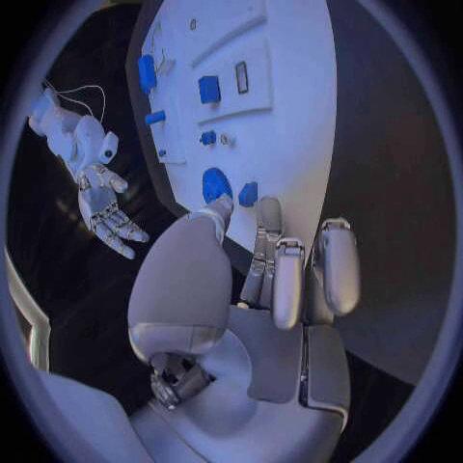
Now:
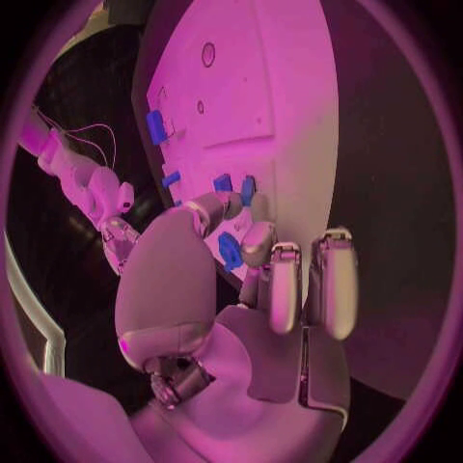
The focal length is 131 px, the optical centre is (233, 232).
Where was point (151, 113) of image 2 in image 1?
[143, 57]
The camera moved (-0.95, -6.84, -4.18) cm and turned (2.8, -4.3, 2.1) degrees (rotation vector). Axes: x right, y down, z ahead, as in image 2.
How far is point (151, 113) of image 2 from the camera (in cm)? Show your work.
Same point in image 1: (143, 57)
Lens distortion: too large to triangulate
Depth by eye: about 19.2 cm
